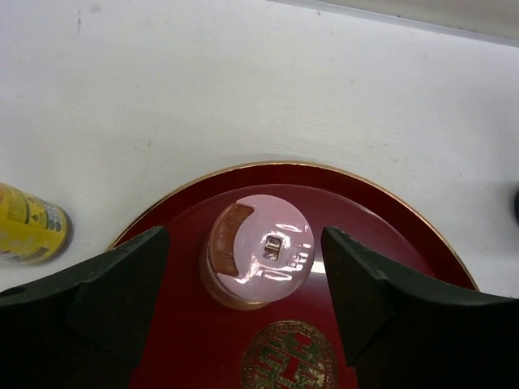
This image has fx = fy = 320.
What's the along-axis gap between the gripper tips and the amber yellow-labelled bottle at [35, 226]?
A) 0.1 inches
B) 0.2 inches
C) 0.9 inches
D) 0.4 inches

C)

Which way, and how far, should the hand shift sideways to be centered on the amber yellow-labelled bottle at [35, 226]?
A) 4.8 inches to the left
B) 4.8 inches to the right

A)

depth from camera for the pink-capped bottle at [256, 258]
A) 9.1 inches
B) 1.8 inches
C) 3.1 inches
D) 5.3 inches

D)

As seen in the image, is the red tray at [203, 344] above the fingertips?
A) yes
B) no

B)

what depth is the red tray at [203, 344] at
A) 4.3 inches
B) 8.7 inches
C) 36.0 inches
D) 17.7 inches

B)

